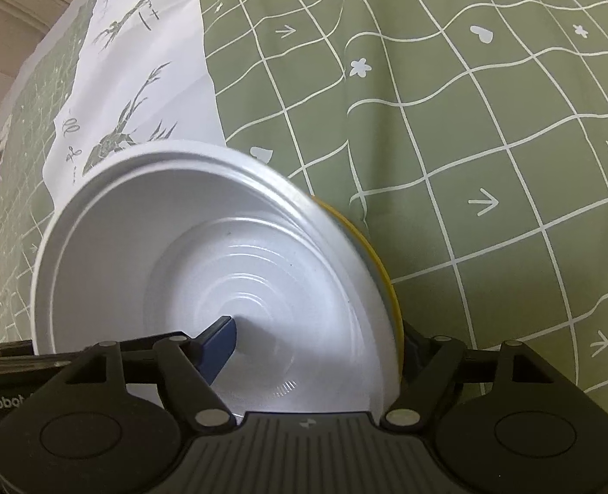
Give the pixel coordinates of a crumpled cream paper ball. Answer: not in frame
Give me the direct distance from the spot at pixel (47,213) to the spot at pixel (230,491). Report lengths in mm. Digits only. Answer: 481
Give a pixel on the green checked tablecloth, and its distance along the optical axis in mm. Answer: (478,127), 149 millimeters
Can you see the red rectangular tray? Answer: no
